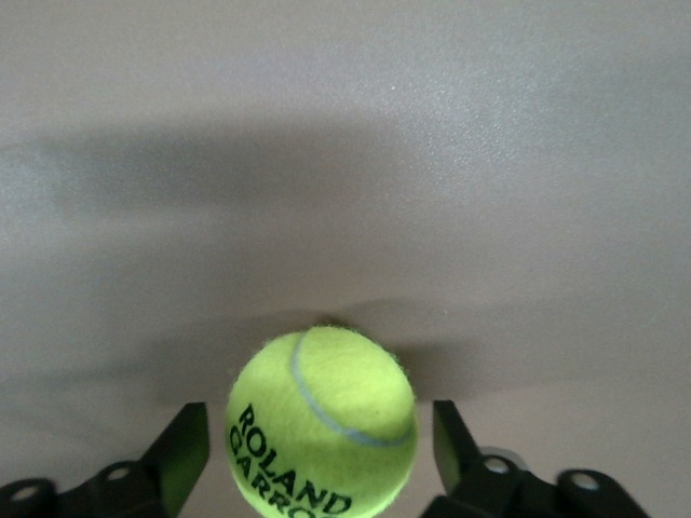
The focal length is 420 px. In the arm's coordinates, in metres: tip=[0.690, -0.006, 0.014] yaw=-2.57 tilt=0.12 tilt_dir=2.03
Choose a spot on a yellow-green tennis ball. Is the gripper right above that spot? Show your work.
Yellow-green tennis ball: at (322, 423)
Where the gripper would land: (320, 412)
Offset right in the image ~ 0.003 m
Offset up in the image ~ 0.022 m, ignoring height (the point only appears below the landing spot because of the viewpoint)
Image right, in the arm's axes = (cos(yaw), sin(yaw)) = (cos(-2.57), sin(-2.57)) = (-0.841, -0.541)
Image up, in the arm's axes = (-sin(yaw), cos(yaw)) = (0.541, -0.841)
Move = offset right * image right + offset up * image up = 0.003 * (-0.841, -0.541) + 0.022 * (0.541, -0.841) = (0.009, -0.020) m
New position = tip + move = (0.690, -0.006) + (0.009, -0.020) = (0.699, -0.026) m
Distance to move = sqrt(0.009**2 + (-0.020)**2) = 0.022 m
Lined up (within 0.02 m)? 0.022 >= 0.02, so no
